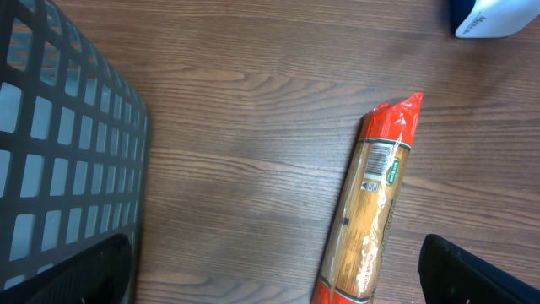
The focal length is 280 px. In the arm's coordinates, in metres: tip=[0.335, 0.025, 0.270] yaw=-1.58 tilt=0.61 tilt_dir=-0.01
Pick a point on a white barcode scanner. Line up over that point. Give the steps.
White barcode scanner: pixel (483, 18)
Where the gripper would land: (270, 209)
Error right in the image: about 0.276 m
Error up in the image: about 0.249 m
Image right, in the arm's axes = (cos(yaw), sin(yaw)) = (cos(-1.58), sin(-1.58)) = (-0.009, -1.000)
Image up, in the arm's axes = (-sin(yaw), cos(yaw)) = (1.000, -0.009)
Move = error right * image right + error up * image up = 0.276 * (-0.009, -1.000) + 0.249 * (1.000, -0.009) = (0.247, -0.278) m
New position = tip + move = (0.335, 0.025) + (0.247, -0.278) = (0.582, -0.253) m
Distance to move = sqrt(0.247^2 + (-0.278)^2) = 0.372 m
Lined up before moving (within 0.02 m)? 0.372 >= 0.02, so no
